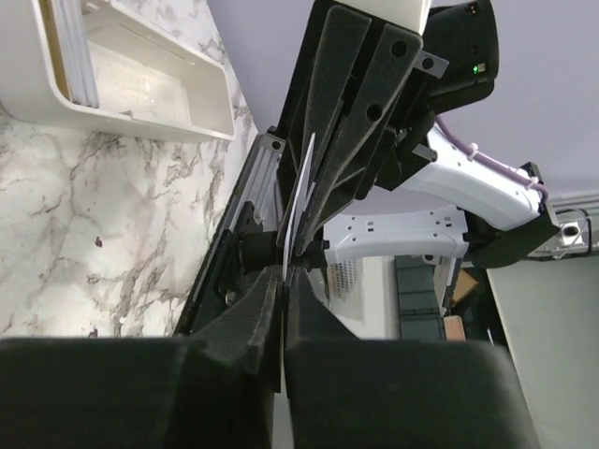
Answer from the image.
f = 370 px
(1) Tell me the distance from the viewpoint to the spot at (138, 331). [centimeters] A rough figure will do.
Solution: Around 36 centimeters.
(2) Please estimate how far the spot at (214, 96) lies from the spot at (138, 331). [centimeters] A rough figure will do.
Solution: I get 29 centimeters.
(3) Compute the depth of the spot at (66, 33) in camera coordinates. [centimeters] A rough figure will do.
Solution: I'd estimate 25 centimeters.
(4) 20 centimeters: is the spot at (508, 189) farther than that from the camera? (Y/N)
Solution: Y
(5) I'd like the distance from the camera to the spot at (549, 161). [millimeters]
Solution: It's roughly 730 millimeters from the lens.
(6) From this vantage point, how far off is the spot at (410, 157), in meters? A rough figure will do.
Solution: Around 0.33 meters.
